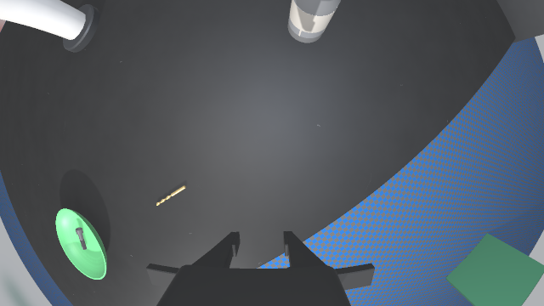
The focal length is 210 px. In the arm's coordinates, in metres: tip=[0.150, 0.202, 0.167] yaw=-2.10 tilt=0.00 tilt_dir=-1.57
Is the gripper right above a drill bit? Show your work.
Drill bit: at (172, 195)
Spot straight below the gripper: (265, 192)
Offset right in the image ≈ -0.124 m
Offset up in the image ≈ -0.002 m
Image right, in the arm's axes = (cos(yaw), sin(yaw)) = (cos(-2.10), sin(-2.10)) = (-0.505, -0.863)
Image up, in the arm's axes = (-sin(yaw), cos(yaw)) = (0.863, -0.505)
Move = offset right * image right + offset up * image up = -0.124 * (-0.505, -0.863) + (-0.002) * (0.863, -0.505) = (0.061, 0.108) m
Goal = tip + move = (0.150, 0.202) + (0.061, 0.108) = (0.211, 0.310) m
Distance to move = sqrt(0.061^2 + 0.108^2) = 0.124 m
Lined up (within 0.02 m)? 0.124 >= 0.02, so no
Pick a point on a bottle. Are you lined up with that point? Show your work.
Bottle: at (310, 18)
Spot straight below the gripper: (265, 192)
Offset right in the image ≈ 0.051 m
Offset up in the image ≈ 0.188 m
Image right, in the arm's axes = (cos(yaw), sin(yaw)) = (cos(-2.10), sin(-2.10)) = (-0.505, -0.863)
Image up, in the arm's axes = (-sin(yaw), cos(yaw)) = (0.863, -0.505)
Move = offset right * image right + offset up * image up = 0.051 * (-0.505, -0.863) + 0.188 * (0.863, -0.505) = (0.136, -0.139) m
Goal = tip + move = (0.150, 0.202) + (0.136, -0.139) = (0.286, 0.063) m
Distance to move = sqrt(0.136^2 + (-0.139)^2) = 0.194 m
Lined up (within 0.02 m)? 0.194 >= 0.02, so no
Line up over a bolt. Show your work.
Bolt: at (82, 238)
Spot straight below the gripper: (265, 192)
Offset right in the image ≈ -0.345 m
Offset up in the image ≈ -0.096 m
Image right, in the arm's axes = (cos(yaw), sin(yaw)) = (cos(-2.10), sin(-2.10)) = (-0.505, -0.863)
Image up, in the arm's axes = (-sin(yaw), cos(yaw)) = (0.863, -0.505)
Move = offset right * image right + offset up * image up = -0.345 * (-0.505, -0.863) + (-0.096) * (0.863, -0.505) = (0.091, 0.346) m
Goal = tip + move = (0.150, 0.202) + (0.091, 0.346) = (0.241, 0.548) m
Distance to move = sqrt(0.091^2 + 0.346^2) = 0.358 m
Lined up already (within 0.02 m)? 0.358 >= 0.02, so no
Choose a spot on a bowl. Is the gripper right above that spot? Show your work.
Bowl: at (72, 245)
Spot straight below the gripper: (265, 192)
Offset right in the image ≈ -0.392 m
Offset up in the image ≈ -0.120 m
Image right, in the arm's axes = (cos(yaw), sin(yaw)) = (cos(-2.10), sin(-2.10)) = (-0.505, -0.863)
Image up, in the arm's axes = (-sin(yaw), cos(yaw)) = (0.863, -0.505)
Move = offset right * image right + offset up * image up = -0.392 * (-0.505, -0.863) + (-0.120) * (0.863, -0.505) = (0.094, 0.399) m
Goal = tip + move = (0.150, 0.202) + (0.094, 0.399) = (0.244, 0.601) m
Distance to move = sqrt(0.094^2 + 0.399^2) = 0.410 m
Lined up (within 0.02 m)? 0.410 >= 0.02, so no
